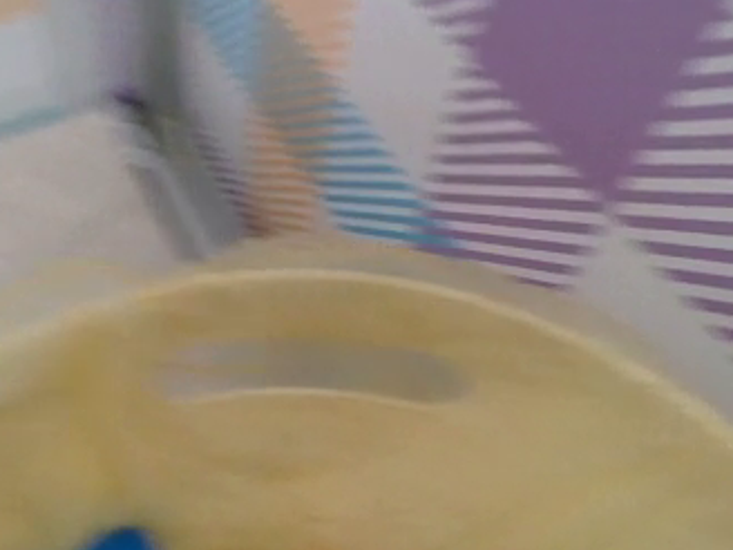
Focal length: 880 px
Depth-wise, point column 240, row 517 exceeds point column 562, row 519 by 4.3 cm.
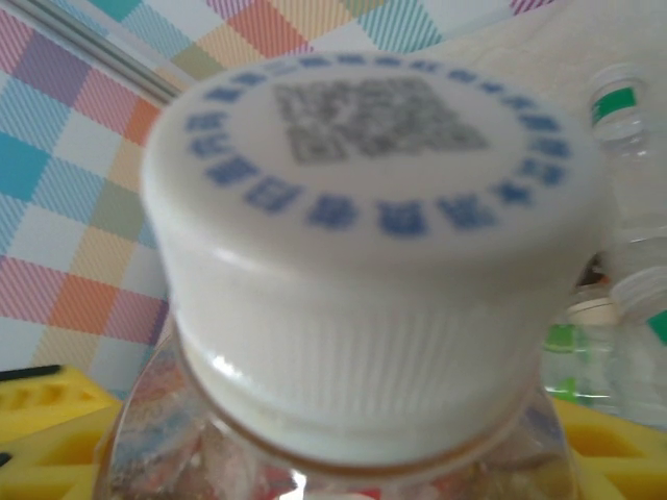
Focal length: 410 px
Depth-wise, point column 467, row 92 exceeds point column 418, row 285 by 2.6 cm.
